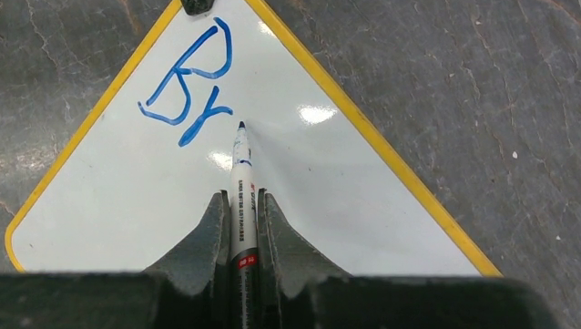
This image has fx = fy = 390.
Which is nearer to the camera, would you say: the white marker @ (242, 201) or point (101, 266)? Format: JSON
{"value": "white marker @ (242, 201)"}

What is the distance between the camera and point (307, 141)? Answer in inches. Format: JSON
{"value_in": 7.6}

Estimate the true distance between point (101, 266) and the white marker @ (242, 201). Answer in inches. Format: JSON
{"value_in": 7.4}

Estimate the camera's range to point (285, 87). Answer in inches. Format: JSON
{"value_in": 7.4}

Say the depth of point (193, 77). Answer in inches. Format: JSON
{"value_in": 7.9}

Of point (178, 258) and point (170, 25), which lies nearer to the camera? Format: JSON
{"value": "point (178, 258)"}

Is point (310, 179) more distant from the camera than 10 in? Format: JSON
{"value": false}

